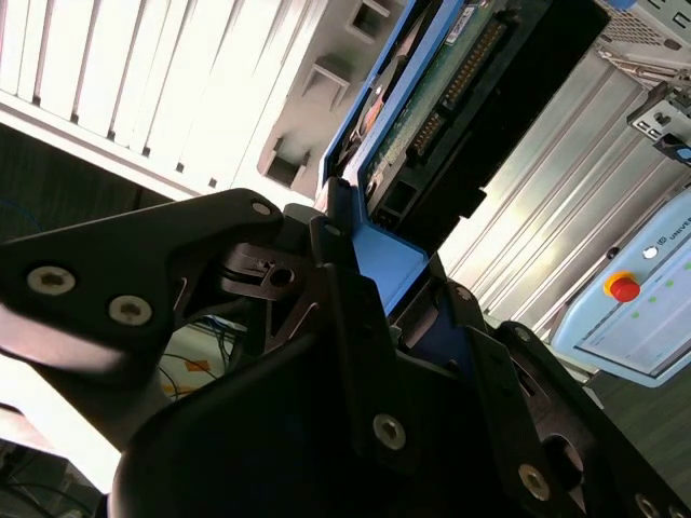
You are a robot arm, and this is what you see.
**Question:** At what distance from the camera does the surface at 680,177 appear? (in cm)
**Answer:** The surface at 680,177 sits about 48.9cm away.

**Question:** How far off is the surface at 647,488 from whoever took this picture? (in cm)
**Answer:** I'd estimate 8.6cm.

**Question:** Distance of the surface at 352,281 from the lens? (in cm)
**Answer:** It's roughly 9.6cm from the lens.

**Question:** From the camera, how far is the surface at 517,182? (in cm)
**Answer:** Looks like 49.6cm.

**Question:** Camera distance of the surface at 423,490? (in cm)
**Answer:** Roughly 6.9cm from the viewpoint.

**Question:** Order the surface at 646,164 and the surface at 229,433 by distance to the camera: which is closest?
**Answer:** the surface at 229,433

